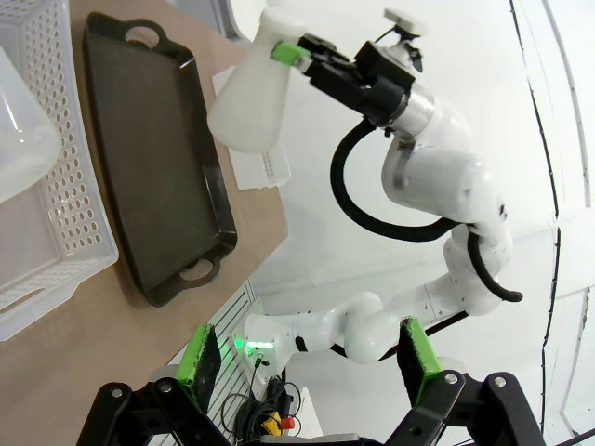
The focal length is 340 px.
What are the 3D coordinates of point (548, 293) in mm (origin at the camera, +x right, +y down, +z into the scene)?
(1516, 395, 1599)

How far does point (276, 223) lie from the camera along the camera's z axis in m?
0.948

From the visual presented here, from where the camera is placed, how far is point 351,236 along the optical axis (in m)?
1.807

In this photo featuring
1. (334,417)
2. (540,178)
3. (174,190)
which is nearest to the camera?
(174,190)

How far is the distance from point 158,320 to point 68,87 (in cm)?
30.5

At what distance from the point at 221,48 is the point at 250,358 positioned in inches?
33.52

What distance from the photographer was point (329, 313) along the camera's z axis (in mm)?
946

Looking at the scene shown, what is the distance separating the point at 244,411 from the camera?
840mm

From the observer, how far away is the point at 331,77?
322 mm

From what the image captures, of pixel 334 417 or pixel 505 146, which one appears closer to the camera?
pixel 505 146

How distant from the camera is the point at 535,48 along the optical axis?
1.277 m

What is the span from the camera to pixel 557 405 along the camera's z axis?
70.78 inches

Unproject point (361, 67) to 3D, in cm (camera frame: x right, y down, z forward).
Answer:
(7.6, -18.9, 36.2)

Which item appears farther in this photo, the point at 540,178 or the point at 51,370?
the point at 540,178

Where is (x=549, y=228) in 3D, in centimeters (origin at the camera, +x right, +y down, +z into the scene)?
(141.4, 0.4, 151.0)

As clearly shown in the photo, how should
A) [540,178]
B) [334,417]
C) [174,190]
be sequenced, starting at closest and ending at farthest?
[174,190]
[540,178]
[334,417]

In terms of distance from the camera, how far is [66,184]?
0.256 m

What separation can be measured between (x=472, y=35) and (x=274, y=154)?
1294 mm

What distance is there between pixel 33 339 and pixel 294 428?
891 millimetres

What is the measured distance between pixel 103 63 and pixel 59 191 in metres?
0.214

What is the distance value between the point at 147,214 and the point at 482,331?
195.9 cm

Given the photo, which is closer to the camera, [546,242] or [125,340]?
[125,340]

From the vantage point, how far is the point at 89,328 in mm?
297
